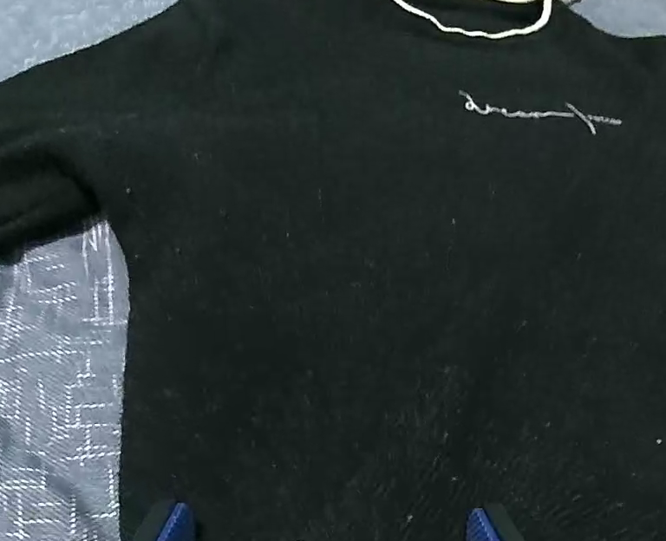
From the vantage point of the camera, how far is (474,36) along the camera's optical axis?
32.5 cm

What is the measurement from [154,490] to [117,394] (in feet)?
0.114

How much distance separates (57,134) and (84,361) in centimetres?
8.7

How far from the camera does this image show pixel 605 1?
0.548m

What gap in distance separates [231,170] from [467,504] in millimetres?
138

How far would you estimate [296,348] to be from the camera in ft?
0.483

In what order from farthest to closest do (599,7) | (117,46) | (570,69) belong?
(599,7) > (570,69) > (117,46)

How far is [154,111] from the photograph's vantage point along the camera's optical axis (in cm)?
21.3

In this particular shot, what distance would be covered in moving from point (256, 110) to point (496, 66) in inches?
6.27

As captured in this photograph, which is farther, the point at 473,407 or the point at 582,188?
the point at 582,188

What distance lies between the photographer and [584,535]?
0.372 ft

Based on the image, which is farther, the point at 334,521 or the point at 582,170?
the point at 582,170

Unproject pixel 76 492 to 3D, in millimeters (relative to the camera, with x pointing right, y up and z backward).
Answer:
(-67, -55, -119)

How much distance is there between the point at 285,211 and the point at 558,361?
4.01 inches

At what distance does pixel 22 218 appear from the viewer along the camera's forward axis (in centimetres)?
16.4

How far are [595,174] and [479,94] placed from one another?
76 millimetres

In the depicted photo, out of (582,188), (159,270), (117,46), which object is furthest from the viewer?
(117,46)

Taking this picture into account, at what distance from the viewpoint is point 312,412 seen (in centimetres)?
13.5

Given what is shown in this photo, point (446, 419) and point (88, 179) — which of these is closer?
point (446, 419)

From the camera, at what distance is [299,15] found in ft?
0.950

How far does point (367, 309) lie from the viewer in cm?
15.9

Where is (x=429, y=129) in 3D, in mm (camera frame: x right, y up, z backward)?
(43, 64, -233)

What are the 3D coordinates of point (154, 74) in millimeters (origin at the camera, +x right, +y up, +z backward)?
(-84, 97, -237)
